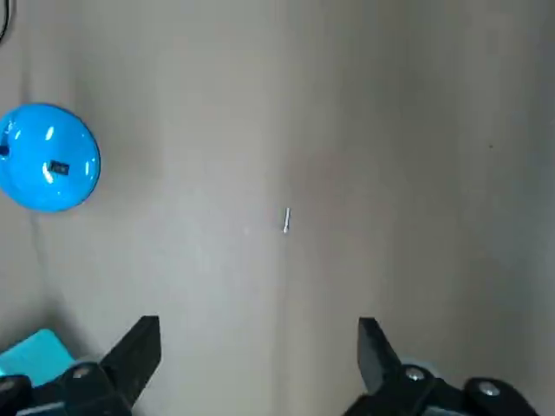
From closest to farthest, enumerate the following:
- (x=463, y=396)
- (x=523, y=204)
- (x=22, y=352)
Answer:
(x=463, y=396), (x=22, y=352), (x=523, y=204)

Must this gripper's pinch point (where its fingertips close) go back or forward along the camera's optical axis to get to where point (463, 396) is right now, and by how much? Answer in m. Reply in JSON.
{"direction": "back", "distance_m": 0.062}

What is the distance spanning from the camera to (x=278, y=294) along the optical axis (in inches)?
19.08

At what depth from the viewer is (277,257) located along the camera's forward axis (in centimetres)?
47.6

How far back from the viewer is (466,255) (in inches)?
18.78

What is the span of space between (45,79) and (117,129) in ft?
0.365

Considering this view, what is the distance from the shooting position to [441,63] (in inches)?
17.23

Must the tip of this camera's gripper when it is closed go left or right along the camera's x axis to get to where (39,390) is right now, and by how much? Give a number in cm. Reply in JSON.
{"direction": "left", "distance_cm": 6.2}

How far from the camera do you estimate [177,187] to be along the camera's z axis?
0.461 metres

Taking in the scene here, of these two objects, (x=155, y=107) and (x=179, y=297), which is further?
(x=179, y=297)

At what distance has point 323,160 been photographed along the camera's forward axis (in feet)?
1.497

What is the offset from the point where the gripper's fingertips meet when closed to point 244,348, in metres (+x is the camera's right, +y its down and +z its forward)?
(-0.043, 0.151, 0.342)

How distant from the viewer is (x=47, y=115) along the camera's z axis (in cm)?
42.9

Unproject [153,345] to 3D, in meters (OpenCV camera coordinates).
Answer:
(-0.051, 0.054, 0.136)

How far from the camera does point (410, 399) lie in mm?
84

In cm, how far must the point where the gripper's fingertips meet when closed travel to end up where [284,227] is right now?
31.5

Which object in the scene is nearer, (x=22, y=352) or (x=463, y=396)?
(x=463, y=396)

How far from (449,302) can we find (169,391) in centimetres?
43.9

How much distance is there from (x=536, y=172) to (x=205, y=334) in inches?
20.48

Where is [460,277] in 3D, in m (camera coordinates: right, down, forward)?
(0.262, 0.094, 0.482)

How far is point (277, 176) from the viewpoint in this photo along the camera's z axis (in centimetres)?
45.9

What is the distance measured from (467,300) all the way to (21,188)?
634 millimetres

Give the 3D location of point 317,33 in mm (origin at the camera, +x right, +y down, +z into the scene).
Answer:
(50, -232, 431)

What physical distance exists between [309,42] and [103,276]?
42.9 cm

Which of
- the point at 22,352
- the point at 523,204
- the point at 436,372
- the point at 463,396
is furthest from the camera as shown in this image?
the point at 436,372

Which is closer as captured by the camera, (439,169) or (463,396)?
(463,396)

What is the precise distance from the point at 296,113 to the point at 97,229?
0.318 meters
